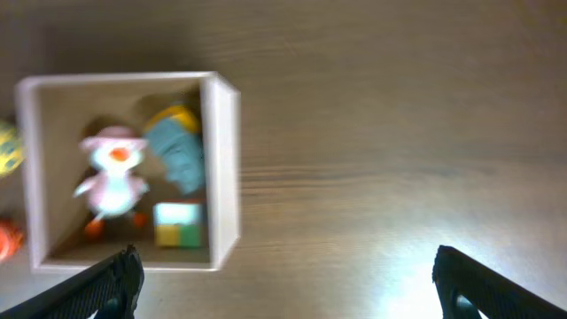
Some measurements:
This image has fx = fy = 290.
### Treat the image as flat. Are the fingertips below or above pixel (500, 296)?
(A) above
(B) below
A

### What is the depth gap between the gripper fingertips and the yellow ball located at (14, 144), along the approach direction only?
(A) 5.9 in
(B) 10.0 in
B

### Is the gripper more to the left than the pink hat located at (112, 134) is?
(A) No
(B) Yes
A

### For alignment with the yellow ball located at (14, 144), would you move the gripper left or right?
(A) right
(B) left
B

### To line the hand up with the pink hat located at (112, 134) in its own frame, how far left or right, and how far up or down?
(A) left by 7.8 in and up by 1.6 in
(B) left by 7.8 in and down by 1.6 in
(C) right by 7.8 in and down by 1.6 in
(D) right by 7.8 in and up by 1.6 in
B

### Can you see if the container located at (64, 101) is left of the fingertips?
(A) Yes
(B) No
A

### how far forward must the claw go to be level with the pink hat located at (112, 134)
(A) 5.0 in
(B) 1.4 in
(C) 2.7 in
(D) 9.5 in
D

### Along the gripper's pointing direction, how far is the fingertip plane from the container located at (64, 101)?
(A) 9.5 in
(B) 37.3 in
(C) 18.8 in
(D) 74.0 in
A

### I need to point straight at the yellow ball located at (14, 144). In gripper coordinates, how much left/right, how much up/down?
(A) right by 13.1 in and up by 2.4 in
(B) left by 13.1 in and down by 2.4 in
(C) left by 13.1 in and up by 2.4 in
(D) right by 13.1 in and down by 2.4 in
B

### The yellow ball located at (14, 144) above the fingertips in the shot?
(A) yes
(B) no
A

